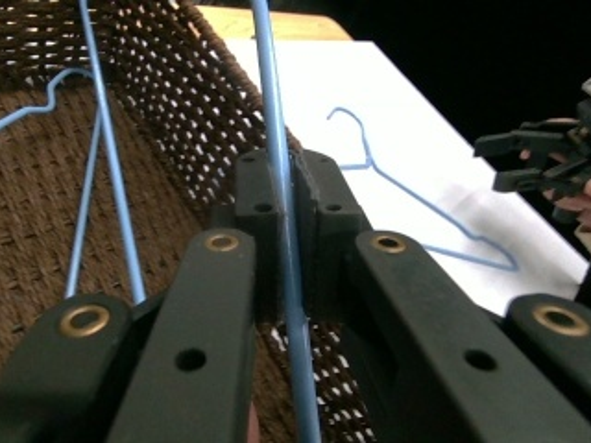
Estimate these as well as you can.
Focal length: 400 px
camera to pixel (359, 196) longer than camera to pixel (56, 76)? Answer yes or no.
yes
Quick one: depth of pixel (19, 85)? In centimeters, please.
28.1
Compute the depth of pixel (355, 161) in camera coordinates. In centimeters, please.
47.3
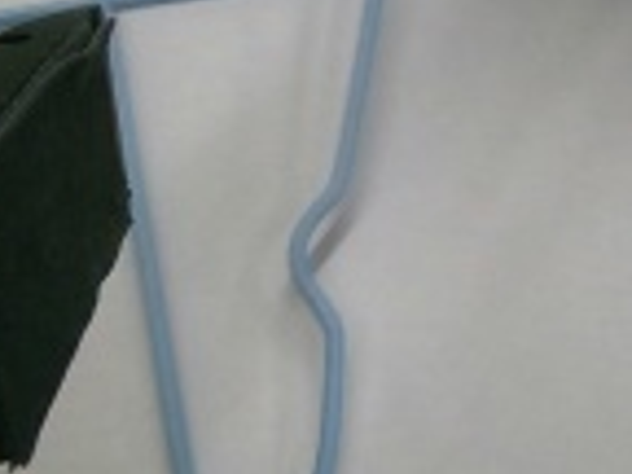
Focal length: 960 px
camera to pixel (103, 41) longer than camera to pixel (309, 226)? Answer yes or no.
no
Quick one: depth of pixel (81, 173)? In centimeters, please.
10.1
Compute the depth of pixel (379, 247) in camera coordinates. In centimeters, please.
24.4
